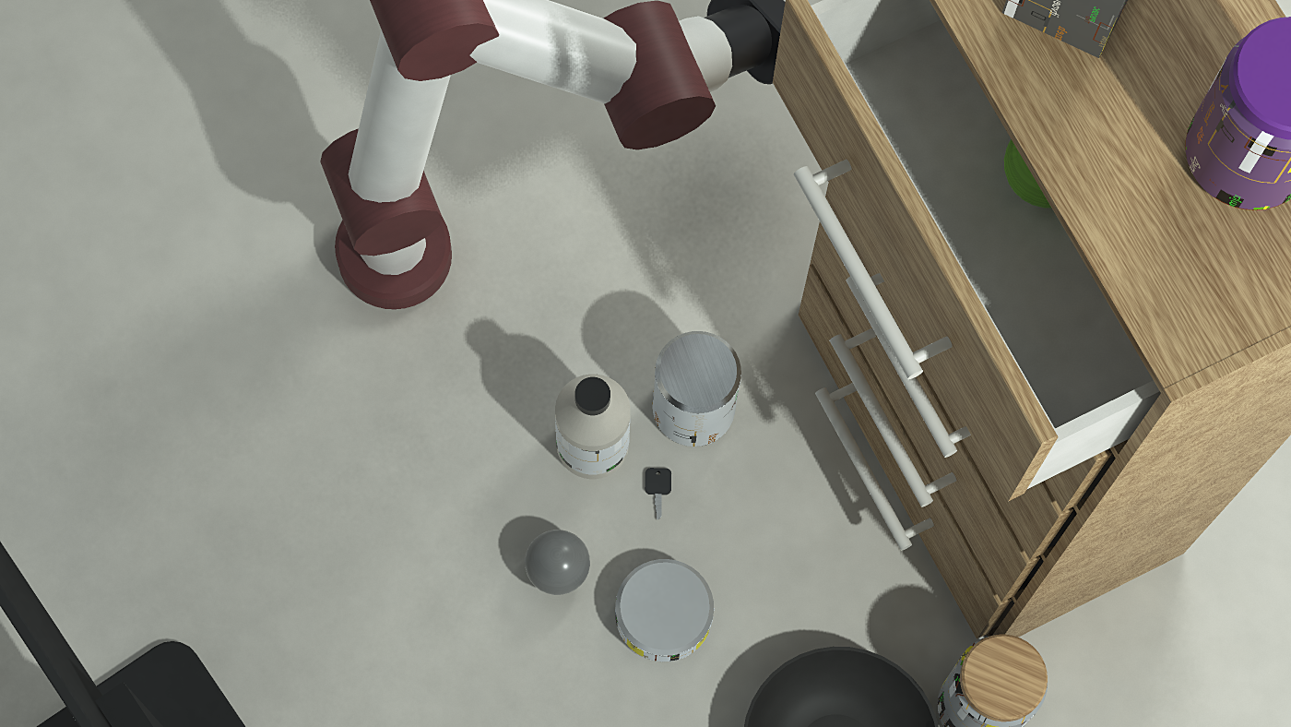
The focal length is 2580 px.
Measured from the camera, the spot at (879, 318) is 1.7m away.
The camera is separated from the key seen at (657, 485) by 2.3m.
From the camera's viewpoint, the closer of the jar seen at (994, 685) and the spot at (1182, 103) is the spot at (1182, 103).
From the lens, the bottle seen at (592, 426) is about 2.2m away.
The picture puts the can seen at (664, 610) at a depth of 2.2m.
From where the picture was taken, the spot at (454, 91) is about 2.4m away.
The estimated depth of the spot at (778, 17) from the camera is 2.1m.
